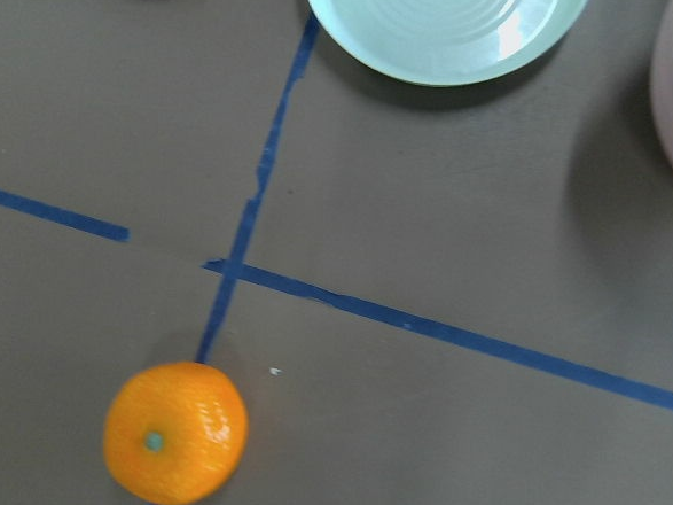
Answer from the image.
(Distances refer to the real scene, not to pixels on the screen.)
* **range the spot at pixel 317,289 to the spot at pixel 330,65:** 14.8 centimetres
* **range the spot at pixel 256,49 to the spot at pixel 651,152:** 26.0 centimetres
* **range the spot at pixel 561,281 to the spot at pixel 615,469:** 10.9 centimetres
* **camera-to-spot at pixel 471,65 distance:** 33.1 centimetres
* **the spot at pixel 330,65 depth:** 34.9 centimetres
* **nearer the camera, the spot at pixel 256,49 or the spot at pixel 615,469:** the spot at pixel 615,469
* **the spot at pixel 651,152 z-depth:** 32.0 centimetres
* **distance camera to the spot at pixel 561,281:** 31.5 centimetres
